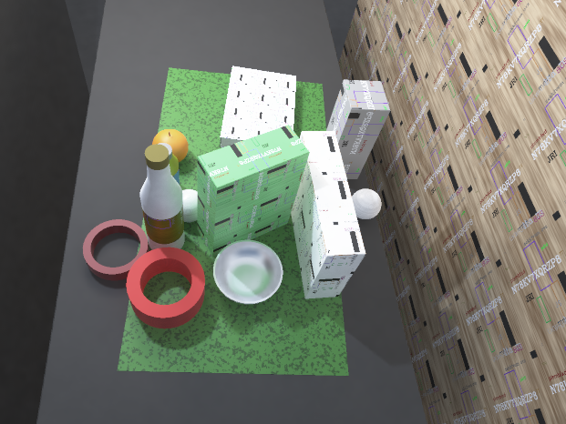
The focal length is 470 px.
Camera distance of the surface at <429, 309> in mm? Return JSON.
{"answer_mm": 1193}
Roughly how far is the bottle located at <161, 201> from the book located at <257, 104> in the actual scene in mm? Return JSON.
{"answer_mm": 383}
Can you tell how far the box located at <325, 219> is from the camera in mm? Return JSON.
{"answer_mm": 671}
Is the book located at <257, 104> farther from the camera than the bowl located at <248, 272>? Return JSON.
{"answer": true}
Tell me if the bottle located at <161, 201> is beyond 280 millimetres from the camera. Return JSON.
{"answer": true}
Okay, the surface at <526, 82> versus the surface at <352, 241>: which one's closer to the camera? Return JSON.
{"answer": "surface at <352, 241>"}
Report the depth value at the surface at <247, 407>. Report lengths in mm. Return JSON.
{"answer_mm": 668}
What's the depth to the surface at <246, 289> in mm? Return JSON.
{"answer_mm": 759}
